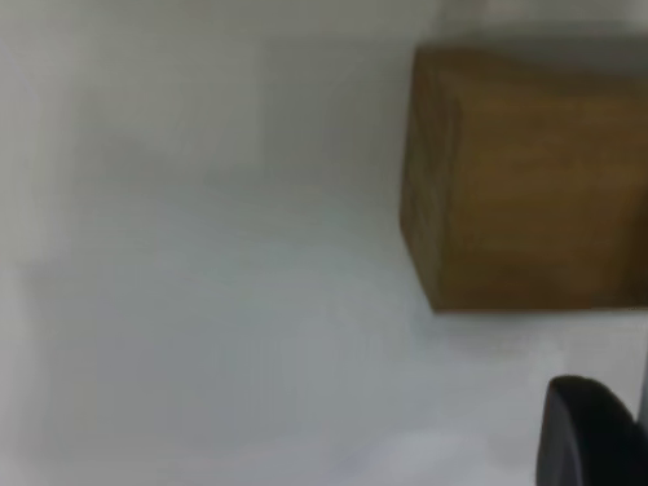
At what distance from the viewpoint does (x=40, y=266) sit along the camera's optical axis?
140mm

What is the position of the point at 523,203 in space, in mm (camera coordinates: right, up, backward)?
(26, 5, -104)

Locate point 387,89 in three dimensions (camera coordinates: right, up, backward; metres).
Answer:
(0.010, 0.025, -0.132)

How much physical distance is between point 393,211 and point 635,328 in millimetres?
56

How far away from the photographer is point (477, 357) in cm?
15.5

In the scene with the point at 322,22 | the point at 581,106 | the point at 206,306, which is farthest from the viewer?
the point at 206,306

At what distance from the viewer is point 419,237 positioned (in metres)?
0.12

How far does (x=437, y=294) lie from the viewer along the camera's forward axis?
109 mm

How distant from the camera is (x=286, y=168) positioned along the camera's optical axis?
0.444 ft

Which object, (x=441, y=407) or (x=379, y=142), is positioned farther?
(x=441, y=407)

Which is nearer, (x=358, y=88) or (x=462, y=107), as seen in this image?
(x=462, y=107)

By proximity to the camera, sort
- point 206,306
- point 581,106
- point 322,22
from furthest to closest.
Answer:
1. point 206,306
2. point 322,22
3. point 581,106

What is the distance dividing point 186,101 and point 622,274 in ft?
0.23

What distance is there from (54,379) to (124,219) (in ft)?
0.12

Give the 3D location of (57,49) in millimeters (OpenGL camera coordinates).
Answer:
(-41, 30, -124)

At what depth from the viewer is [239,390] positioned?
154mm

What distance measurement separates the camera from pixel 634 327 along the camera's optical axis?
0.16m

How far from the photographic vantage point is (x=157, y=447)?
0.522 ft

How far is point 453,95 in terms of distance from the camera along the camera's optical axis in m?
0.10

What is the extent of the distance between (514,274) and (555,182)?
0.01m

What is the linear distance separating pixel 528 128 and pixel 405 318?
6.0 cm

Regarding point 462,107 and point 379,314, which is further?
point 379,314

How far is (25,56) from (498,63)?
7.4cm
